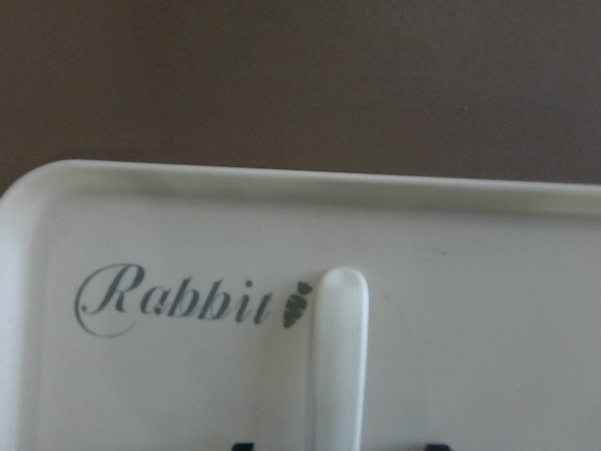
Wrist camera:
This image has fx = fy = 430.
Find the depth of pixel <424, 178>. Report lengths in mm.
144mm
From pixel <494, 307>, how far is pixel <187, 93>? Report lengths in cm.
13cm
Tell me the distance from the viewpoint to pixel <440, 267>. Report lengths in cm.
15cm
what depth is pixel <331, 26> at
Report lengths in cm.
16cm
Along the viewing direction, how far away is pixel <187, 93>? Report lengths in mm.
161mm
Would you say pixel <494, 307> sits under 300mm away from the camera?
yes
